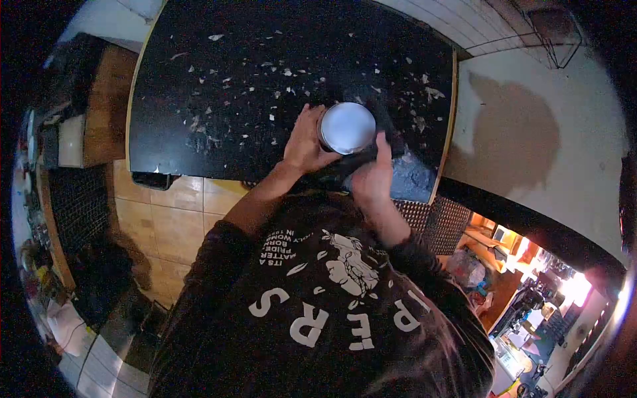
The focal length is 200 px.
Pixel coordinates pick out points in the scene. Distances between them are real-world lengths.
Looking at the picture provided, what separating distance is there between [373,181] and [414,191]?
0.30 meters

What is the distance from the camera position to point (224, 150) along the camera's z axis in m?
0.42

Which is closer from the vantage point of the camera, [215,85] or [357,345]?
[357,345]

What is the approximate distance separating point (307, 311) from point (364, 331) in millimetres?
57

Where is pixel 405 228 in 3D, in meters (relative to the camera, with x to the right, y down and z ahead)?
(0.139, 0.042, 0.325)

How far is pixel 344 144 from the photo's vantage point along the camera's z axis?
1.036ft

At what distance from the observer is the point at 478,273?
1567 mm

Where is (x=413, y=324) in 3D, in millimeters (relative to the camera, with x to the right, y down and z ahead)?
(92, 123, 167)

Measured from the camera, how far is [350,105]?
298 mm

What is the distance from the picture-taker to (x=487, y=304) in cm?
153.1

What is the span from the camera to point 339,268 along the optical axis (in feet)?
0.78

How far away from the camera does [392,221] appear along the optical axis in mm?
318

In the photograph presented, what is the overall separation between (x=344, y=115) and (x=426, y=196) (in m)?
0.40

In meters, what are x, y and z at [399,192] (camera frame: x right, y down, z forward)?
(0.209, -0.032, 0.536)

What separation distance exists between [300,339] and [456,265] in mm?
2306

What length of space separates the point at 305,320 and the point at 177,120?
49.3 centimetres

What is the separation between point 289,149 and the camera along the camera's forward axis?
16.32 inches

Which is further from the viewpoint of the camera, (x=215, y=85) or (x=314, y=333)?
(x=215, y=85)

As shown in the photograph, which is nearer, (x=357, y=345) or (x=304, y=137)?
(x=357, y=345)

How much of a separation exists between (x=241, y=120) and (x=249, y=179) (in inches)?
5.53

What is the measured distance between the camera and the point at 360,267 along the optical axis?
0.25 metres
